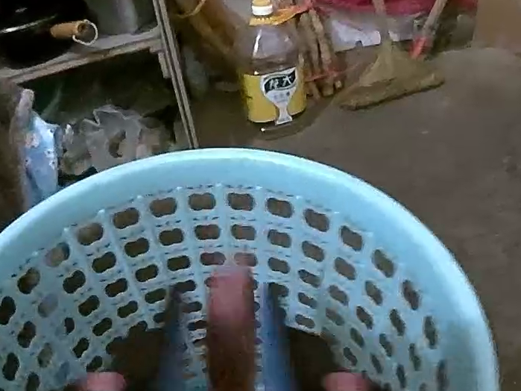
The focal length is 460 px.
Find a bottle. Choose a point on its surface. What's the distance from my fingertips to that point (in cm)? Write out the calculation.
Where the fingertips would meet: pixel (224, 303), depth ≈ 12.9 cm
Bottle: pixel (270, 48), depth ≈ 101.4 cm
Forward = object depth - fingertip depth = 101.4 - 12.9 = 88.5 cm
Right of the fingertips ≈ 11.2 cm
Down from the fingertips ≈ -32.7 cm
Total distance = √(forward² + right² + down²) = √(88.5² + 11.2² + (-32.7)²) = 95.0 cm
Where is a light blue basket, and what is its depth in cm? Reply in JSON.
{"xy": [83, 267], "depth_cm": 26.5}
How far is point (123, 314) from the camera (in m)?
0.30
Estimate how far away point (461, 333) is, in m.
0.16
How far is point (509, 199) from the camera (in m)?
0.85
